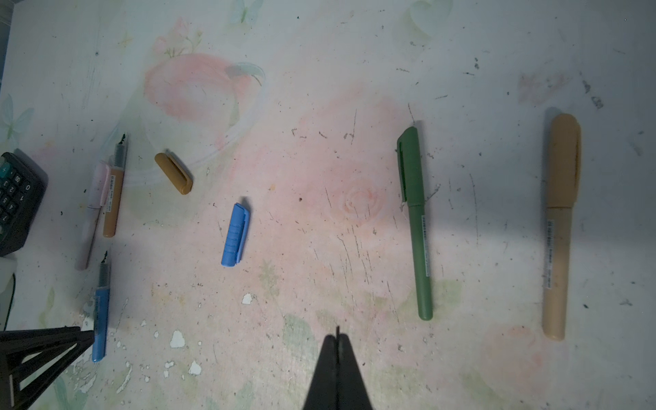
I'm wondering how far the surface at (377, 311) is from the surface at (548, 220).

135 mm

depth of the surface at (548, 220)

155 mm

camera to the surface at (588, 209) distance pls

155 mm

Which is nearest the camera out of the surface at (179, 219) and the surface at (377, 311)?

the surface at (377, 311)

Depth estimate for the surface at (80, 91), please.

337 mm

At what distance from the camera does the surface at (390, 165) appear?

195 mm

Need depth of the surface at (490, 167) from the camera.

173 mm

